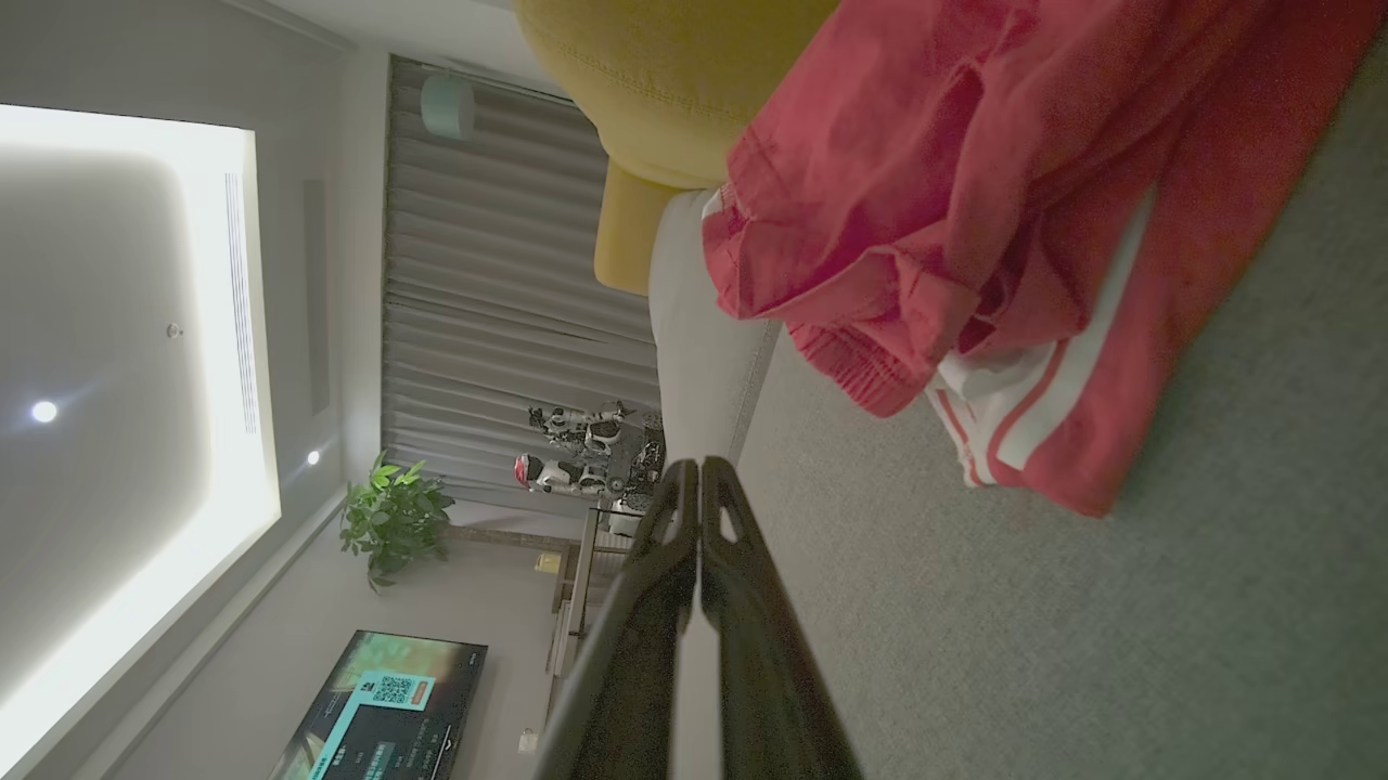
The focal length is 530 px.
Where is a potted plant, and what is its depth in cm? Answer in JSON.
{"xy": [393, 512], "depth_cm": 341.0}
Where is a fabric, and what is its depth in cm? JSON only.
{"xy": [508, 337], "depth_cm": 383.3}
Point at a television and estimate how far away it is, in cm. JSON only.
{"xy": [377, 729], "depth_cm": 246.9}
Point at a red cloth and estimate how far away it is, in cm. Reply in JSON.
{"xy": [917, 252], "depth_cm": 12.6}
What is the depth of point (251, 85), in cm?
245.6
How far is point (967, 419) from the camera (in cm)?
18.2
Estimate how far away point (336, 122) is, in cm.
317.5
